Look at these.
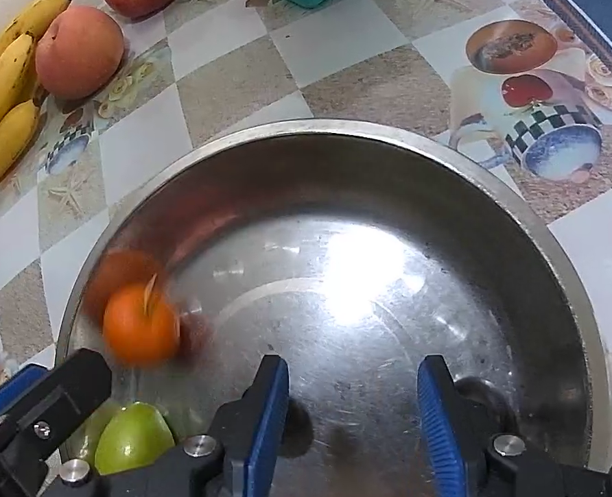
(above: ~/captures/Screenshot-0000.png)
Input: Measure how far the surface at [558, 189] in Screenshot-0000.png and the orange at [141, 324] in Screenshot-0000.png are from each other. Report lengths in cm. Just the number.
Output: 18.5
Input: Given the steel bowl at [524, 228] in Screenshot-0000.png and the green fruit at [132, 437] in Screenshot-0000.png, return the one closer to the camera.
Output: steel bowl
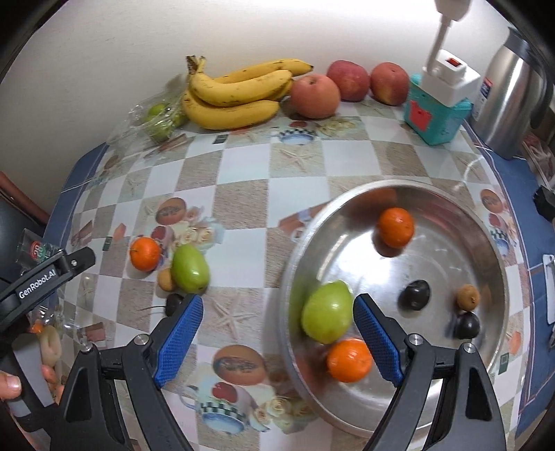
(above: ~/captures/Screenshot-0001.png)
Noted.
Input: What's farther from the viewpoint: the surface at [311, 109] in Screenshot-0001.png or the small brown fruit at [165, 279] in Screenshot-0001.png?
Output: surface at [311, 109] in Screenshot-0001.png
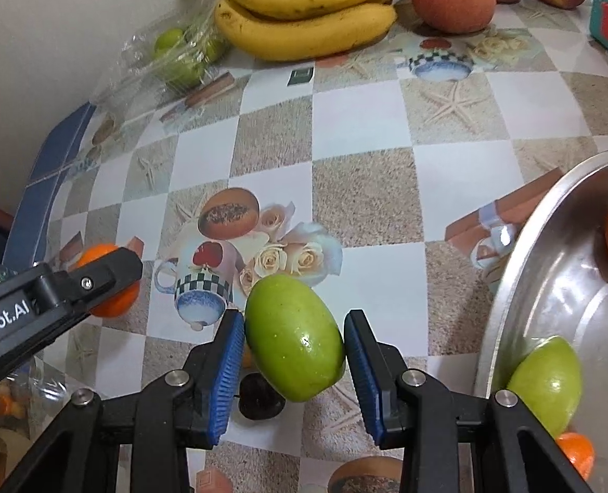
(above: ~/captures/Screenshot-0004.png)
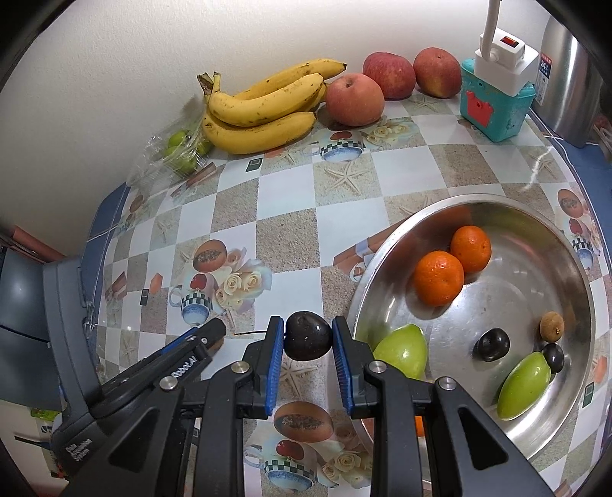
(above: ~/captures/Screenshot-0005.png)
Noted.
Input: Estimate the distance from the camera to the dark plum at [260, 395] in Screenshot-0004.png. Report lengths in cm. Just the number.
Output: 15.3
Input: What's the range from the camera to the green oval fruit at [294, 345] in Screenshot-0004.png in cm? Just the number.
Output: 10.7
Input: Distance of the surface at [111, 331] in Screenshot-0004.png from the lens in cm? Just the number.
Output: 23.2
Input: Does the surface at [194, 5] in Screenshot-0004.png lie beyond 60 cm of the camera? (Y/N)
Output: N
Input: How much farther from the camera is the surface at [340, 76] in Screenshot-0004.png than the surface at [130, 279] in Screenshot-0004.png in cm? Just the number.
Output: 8.8
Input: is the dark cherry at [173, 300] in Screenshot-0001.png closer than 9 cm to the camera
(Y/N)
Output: N
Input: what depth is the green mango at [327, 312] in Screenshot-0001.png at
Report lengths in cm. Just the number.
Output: 14.3
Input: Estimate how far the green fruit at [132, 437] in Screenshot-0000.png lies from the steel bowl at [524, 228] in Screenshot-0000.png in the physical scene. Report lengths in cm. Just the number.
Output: 17.3
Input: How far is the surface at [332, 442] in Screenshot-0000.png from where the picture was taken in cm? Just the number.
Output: 15.8
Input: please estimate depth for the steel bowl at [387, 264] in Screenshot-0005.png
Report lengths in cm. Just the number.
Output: 15.9
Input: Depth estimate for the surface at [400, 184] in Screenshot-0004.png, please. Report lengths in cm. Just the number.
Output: 17.7
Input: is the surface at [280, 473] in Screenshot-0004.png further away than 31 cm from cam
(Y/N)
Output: N
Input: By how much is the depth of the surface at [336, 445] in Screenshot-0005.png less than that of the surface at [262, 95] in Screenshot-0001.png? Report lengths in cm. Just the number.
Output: 10.6
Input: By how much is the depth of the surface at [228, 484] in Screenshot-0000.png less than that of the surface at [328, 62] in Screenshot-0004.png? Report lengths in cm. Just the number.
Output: 16.3
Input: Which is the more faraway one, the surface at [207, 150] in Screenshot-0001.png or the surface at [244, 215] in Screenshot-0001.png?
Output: surface at [207, 150] in Screenshot-0001.png
